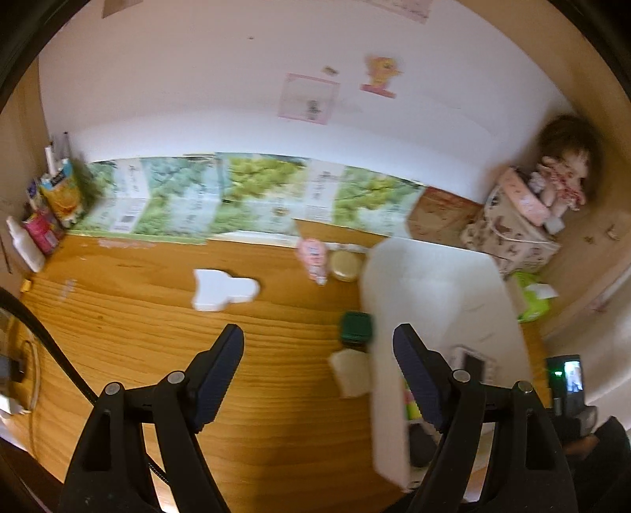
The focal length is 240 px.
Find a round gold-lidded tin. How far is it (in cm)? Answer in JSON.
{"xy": [344, 264], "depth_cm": 36.2}
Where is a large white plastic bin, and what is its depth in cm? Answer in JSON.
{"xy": [433, 283], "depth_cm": 39.1}
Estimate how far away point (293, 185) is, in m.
0.403
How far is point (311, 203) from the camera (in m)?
0.437
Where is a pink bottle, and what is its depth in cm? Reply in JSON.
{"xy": [313, 256], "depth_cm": 35.8}
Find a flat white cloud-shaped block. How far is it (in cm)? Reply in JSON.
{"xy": [222, 292], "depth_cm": 29.0}
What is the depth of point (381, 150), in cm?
34.9
